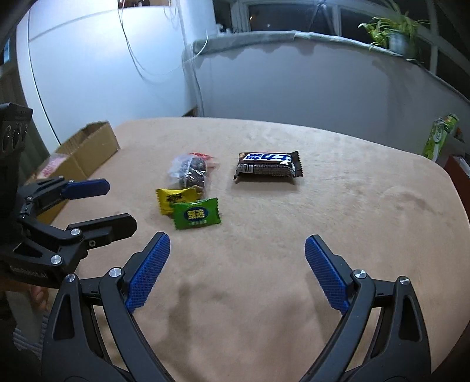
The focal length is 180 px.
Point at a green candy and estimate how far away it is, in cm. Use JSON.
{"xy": [203, 212], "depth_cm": 17.0}
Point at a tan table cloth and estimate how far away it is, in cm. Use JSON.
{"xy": [237, 305], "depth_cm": 11.3}
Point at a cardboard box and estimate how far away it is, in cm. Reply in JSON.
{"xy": [95, 143], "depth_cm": 25.7}
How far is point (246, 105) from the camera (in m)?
0.72
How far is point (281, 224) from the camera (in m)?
0.16
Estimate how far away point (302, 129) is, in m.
0.28
